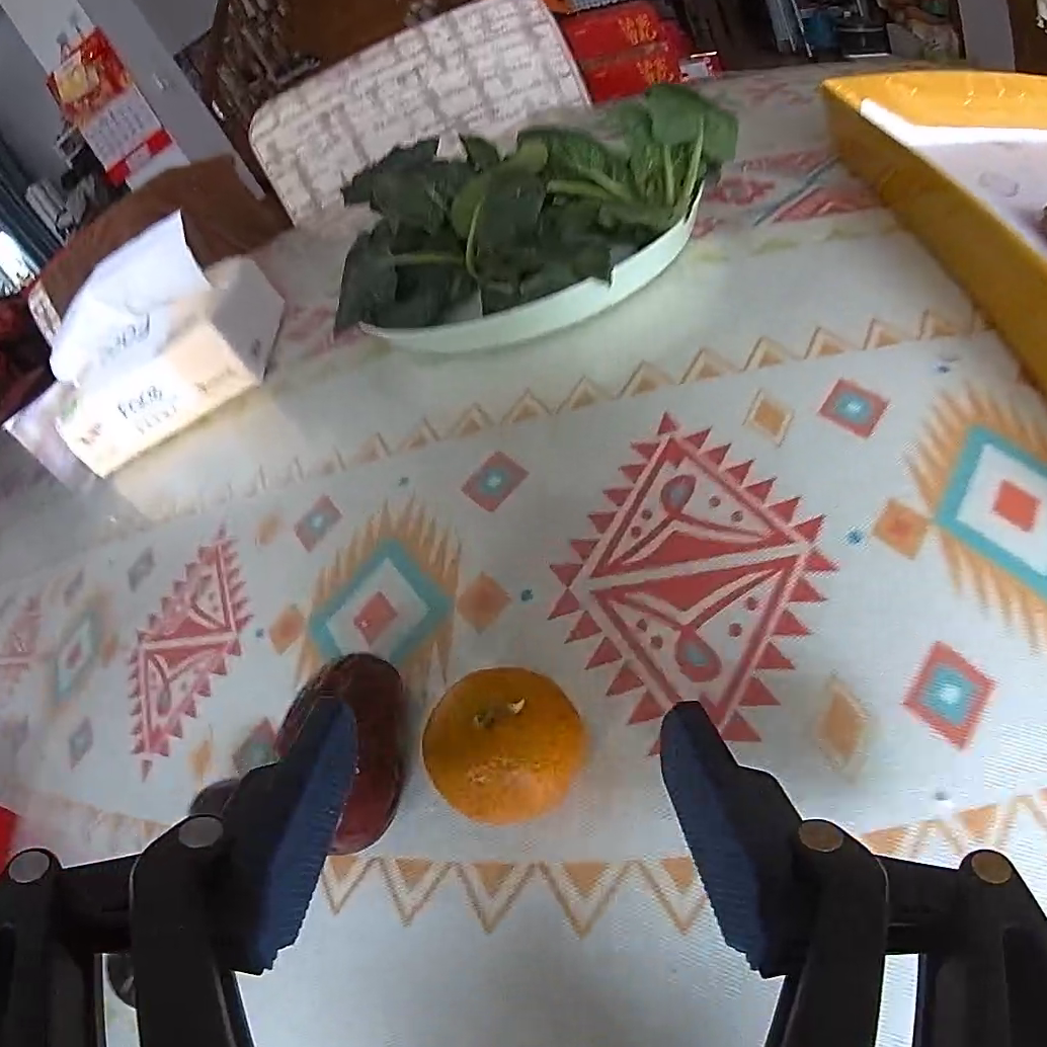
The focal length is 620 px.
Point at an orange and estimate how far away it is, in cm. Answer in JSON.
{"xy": [503, 746], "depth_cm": 11.4}
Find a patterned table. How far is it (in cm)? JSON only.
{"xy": [718, 417], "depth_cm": 17.6}
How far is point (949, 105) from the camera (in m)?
0.199
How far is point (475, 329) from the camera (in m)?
0.223
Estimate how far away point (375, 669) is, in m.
0.147
